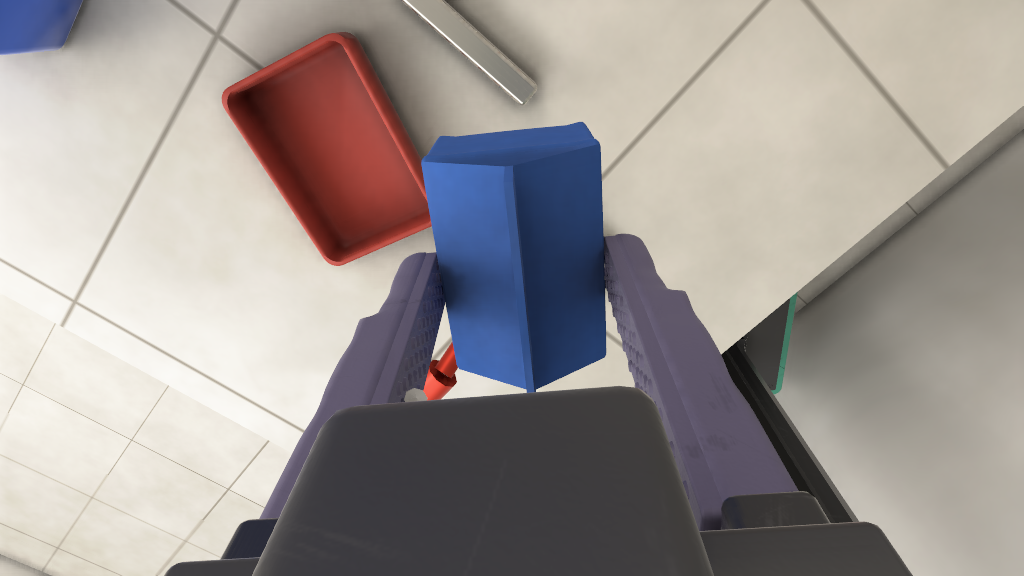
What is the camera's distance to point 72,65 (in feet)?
1.157

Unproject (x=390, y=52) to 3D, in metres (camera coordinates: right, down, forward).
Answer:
(-0.078, -0.150, 0.348)

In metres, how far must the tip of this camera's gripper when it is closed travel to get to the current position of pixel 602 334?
0.032

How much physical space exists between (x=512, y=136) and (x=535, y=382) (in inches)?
2.85

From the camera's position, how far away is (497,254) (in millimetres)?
146

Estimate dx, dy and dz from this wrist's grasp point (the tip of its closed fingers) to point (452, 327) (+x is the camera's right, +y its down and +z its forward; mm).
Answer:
(-22, 18, 1)

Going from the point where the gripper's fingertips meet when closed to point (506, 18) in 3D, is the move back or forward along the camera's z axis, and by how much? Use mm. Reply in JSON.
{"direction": "forward", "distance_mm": 171}

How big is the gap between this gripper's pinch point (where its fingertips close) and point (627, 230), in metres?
0.251

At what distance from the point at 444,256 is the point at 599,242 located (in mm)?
45

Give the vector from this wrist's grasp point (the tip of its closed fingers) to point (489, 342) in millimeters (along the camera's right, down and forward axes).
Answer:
(-10, 22, -5)

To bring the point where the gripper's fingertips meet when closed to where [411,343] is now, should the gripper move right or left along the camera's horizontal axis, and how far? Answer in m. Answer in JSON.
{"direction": "left", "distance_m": 0.026}

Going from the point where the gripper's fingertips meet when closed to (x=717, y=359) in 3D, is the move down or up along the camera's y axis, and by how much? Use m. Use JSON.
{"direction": "down", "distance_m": 0.020}

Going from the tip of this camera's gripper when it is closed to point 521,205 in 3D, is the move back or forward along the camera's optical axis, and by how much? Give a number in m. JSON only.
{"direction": "back", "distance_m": 0.031}

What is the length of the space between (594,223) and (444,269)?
0.045 m

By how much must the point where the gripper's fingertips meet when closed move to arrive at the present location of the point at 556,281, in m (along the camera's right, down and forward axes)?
(0.009, 0.004, -0.016)

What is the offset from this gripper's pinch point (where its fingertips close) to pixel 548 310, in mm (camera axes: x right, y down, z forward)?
(7, 12, -14)

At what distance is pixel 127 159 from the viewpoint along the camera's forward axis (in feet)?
1.247

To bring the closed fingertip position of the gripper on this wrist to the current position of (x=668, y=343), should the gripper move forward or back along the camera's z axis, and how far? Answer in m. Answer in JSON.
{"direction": "back", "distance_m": 0.060}

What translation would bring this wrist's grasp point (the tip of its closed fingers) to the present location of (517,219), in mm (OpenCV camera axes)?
(-2, -10, -39)

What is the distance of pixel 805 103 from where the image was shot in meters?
0.361
